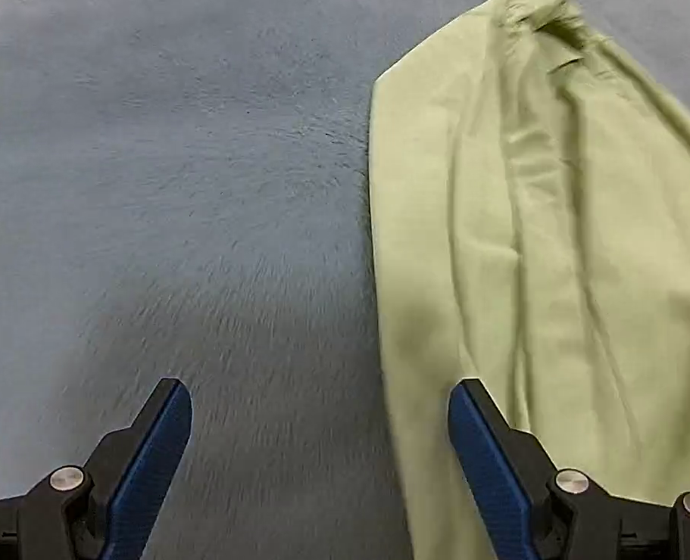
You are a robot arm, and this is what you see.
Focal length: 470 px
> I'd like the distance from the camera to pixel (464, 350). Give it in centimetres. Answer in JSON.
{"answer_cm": 12.9}
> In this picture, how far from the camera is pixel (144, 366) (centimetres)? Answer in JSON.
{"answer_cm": 13.8}
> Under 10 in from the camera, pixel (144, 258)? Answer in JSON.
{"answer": true}
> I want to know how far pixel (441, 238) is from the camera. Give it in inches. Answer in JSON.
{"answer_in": 5.5}
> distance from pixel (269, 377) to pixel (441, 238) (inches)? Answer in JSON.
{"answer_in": 2.7}
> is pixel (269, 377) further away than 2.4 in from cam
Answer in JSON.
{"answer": true}
